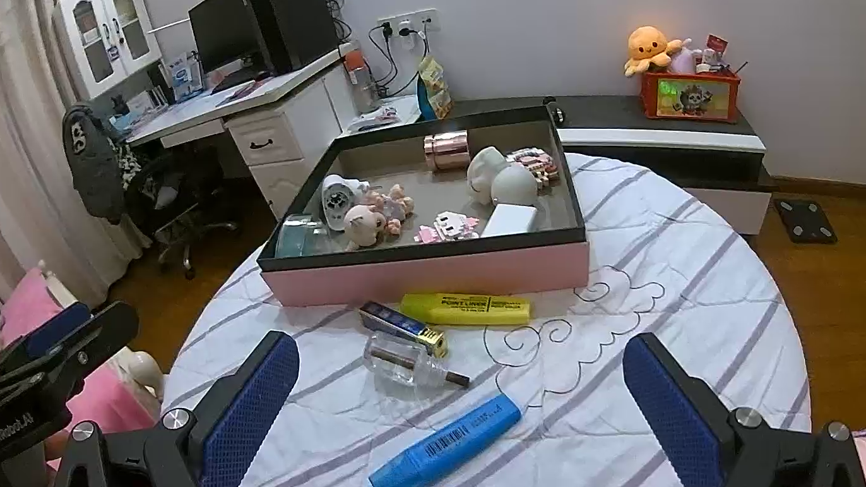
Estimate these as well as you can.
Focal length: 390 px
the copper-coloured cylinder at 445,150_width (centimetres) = 5
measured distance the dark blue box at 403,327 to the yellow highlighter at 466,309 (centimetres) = 5
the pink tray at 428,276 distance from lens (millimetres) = 299
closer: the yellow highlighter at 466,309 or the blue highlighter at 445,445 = blue highlighter
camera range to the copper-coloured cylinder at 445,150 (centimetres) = 44
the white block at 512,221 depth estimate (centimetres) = 33
